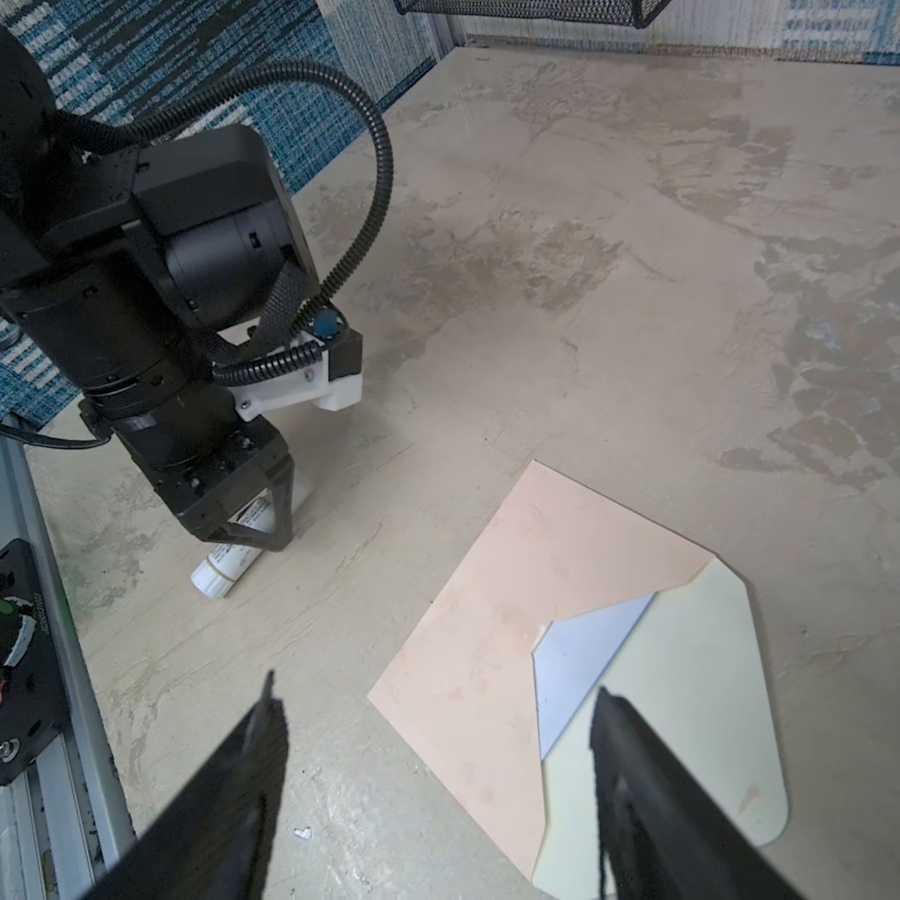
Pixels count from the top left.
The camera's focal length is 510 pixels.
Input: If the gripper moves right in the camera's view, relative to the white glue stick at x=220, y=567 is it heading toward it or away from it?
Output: away from it
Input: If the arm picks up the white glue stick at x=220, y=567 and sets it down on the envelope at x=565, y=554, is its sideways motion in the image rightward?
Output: yes
